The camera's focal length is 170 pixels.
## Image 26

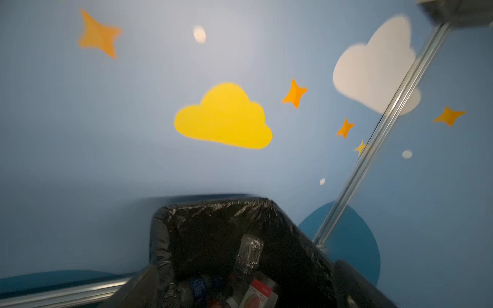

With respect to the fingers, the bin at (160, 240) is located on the left.
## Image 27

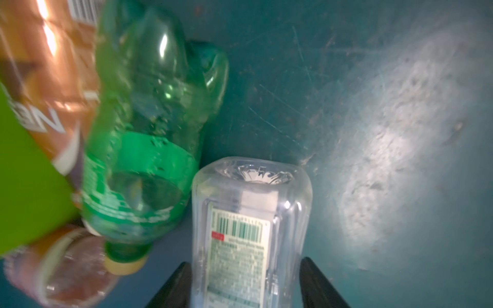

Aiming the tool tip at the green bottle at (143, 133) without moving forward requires 47 mm to the left and 65 mm up.
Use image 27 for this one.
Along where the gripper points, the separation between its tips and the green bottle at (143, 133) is 22 mm.
